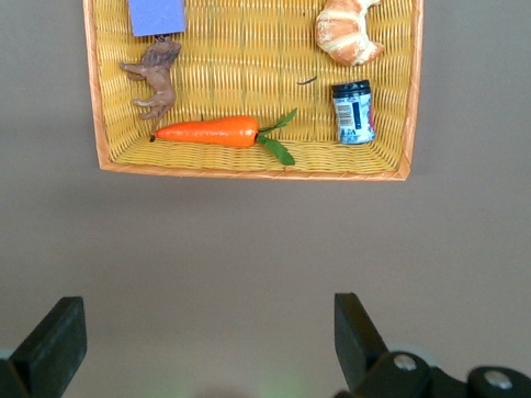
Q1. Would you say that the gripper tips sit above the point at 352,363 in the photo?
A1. yes

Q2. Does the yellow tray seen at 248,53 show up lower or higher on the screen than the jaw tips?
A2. higher

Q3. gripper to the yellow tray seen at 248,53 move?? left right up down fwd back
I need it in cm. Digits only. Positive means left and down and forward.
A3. (-2.6, -13.6, 41.5)

